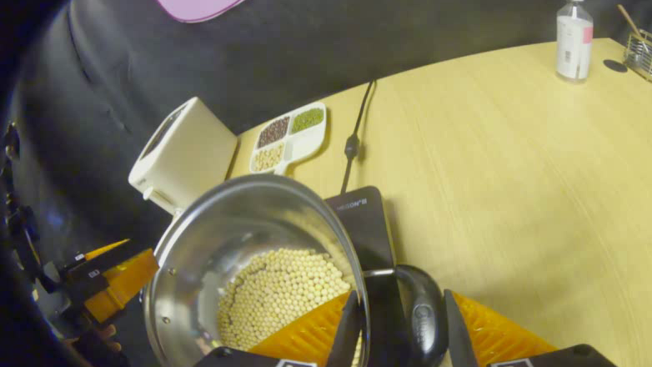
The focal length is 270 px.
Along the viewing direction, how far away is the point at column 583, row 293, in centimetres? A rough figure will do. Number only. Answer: 14
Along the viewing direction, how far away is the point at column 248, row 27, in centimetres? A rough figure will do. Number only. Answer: 41
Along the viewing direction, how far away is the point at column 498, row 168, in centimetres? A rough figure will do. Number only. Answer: 27
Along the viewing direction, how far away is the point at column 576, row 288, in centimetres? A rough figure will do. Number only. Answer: 15
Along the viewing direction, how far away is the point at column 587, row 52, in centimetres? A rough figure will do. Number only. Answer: 21
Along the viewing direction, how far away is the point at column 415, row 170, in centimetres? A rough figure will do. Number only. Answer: 33
